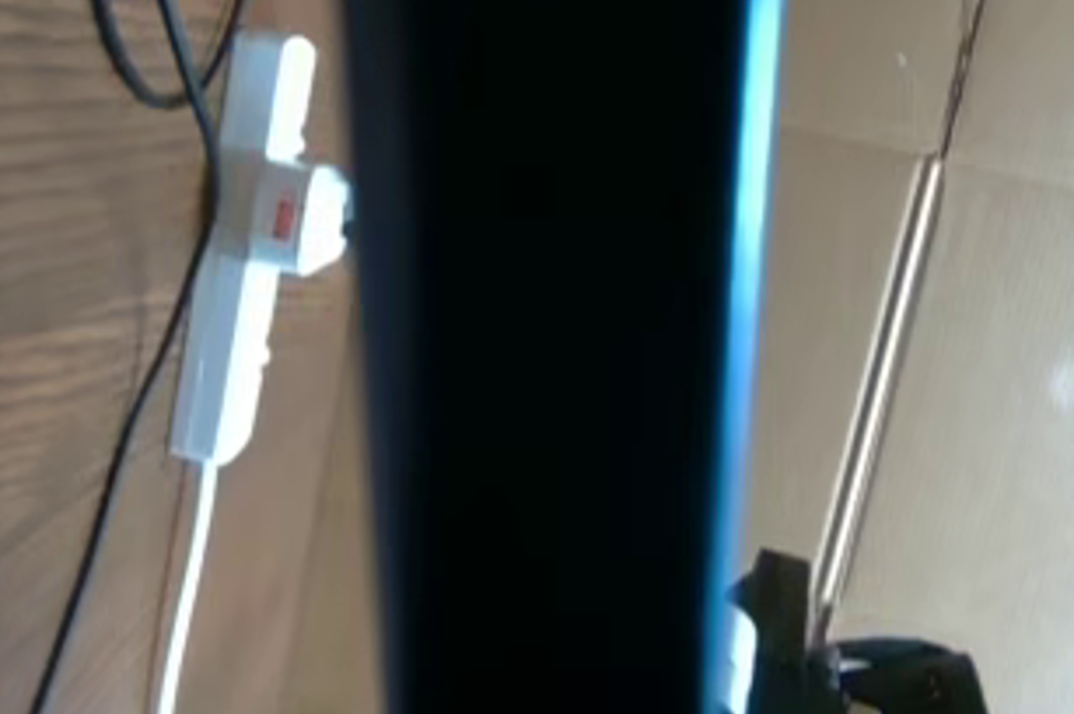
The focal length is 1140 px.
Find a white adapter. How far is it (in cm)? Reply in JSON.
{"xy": [281, 222], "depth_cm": 50.6}
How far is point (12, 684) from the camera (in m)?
0.42
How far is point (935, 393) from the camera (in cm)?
94.2
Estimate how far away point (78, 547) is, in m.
0.46
